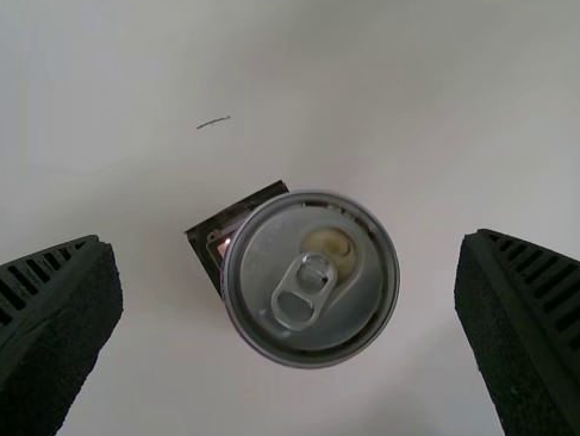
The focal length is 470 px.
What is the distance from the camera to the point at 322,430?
0.277 m

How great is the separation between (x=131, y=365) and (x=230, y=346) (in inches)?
2.26

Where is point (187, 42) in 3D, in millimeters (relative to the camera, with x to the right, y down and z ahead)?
(-70, -120, 319)

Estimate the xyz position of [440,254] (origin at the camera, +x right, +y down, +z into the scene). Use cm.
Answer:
(9.9, 2.4, 30.1)

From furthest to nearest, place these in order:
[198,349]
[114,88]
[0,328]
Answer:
1. [114,88]
2. [198,349]
3. [0,328]

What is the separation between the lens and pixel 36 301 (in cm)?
9.4

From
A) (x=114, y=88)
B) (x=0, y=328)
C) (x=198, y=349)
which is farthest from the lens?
(x=114, y=88)

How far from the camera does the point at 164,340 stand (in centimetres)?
28.2

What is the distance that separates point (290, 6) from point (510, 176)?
198 millimetres

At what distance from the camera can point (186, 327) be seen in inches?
11.18

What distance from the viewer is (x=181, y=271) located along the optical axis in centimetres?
29.0

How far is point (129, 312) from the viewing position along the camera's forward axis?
284 mm

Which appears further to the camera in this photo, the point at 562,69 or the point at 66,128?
the point at 562,69

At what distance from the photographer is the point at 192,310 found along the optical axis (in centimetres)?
28.6

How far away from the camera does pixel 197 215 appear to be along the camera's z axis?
0.297 meters

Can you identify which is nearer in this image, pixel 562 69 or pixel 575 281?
pixel 575 281

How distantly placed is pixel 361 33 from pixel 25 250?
0.262 metres

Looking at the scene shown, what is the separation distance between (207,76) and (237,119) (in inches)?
1.45

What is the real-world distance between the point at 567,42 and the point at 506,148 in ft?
0.351

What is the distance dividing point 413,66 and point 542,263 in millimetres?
263

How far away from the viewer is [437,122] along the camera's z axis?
1.048 feet

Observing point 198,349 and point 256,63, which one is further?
point 256,63

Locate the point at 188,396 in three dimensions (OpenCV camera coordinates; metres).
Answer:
(-0.058, 0.103, 0.277)
